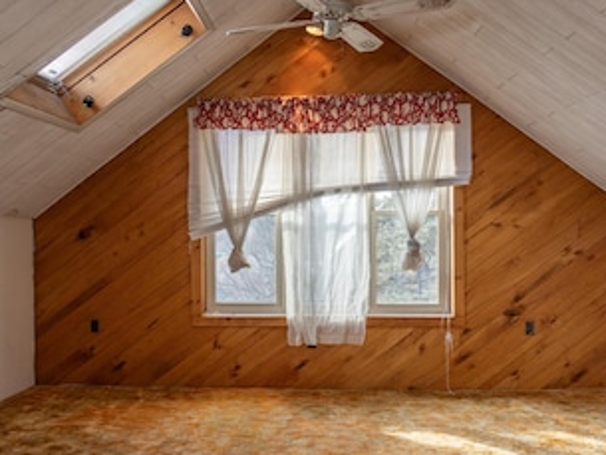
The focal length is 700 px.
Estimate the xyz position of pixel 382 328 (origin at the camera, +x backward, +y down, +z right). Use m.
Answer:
(-5.48, 0.80, 0.62)

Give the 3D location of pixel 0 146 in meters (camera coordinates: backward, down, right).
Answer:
(-4.05, -0.47, -1.76)

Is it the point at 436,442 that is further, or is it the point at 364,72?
the point at 364,72

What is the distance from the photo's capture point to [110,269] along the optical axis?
5566mm

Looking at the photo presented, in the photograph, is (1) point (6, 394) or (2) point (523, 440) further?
(1) point (6, 394)

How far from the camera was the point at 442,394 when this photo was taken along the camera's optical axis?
5.31 m

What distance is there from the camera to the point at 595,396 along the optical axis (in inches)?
204

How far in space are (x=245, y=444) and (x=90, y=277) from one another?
2271mm

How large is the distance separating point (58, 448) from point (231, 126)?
2.70m

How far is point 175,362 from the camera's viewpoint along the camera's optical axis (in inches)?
218

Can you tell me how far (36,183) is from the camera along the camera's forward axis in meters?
4.97

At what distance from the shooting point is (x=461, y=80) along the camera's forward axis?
17.4 ft

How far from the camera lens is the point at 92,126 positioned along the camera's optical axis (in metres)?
4.66

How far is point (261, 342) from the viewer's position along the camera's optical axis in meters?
5.50

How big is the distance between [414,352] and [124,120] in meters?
2.81

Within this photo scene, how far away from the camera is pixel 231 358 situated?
551 centimetres

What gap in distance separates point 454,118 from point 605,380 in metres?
2.35

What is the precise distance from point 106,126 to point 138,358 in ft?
6.18

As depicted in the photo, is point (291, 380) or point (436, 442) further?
point (291, 380)

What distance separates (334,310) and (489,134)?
71.6 inches

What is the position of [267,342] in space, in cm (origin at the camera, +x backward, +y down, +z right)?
(-550, 92, -29)
